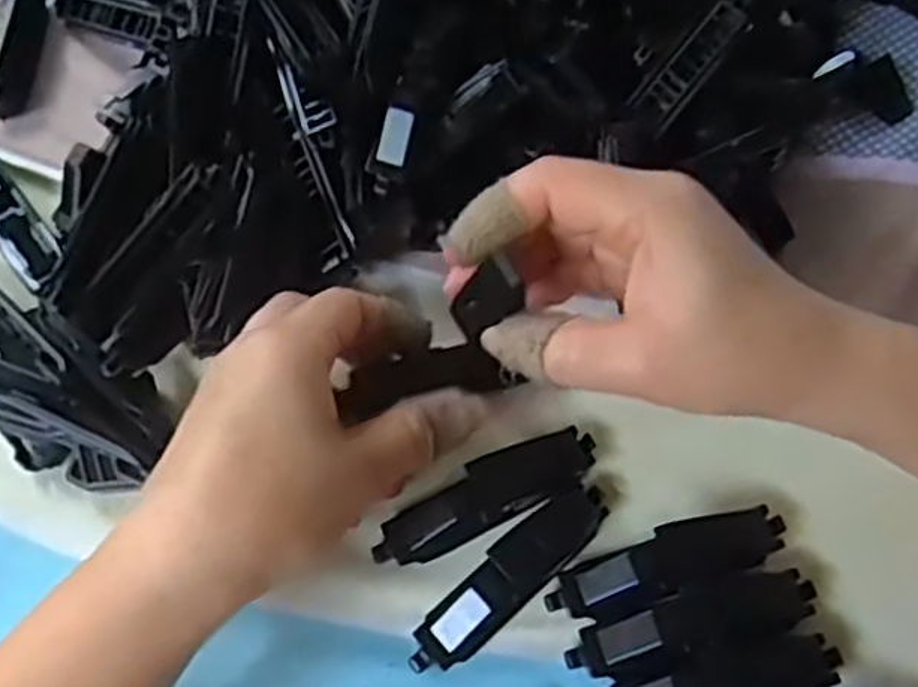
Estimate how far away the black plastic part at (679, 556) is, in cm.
31.0
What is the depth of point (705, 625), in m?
0.294
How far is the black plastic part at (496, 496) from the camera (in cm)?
32.1
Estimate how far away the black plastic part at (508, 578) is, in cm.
30.8
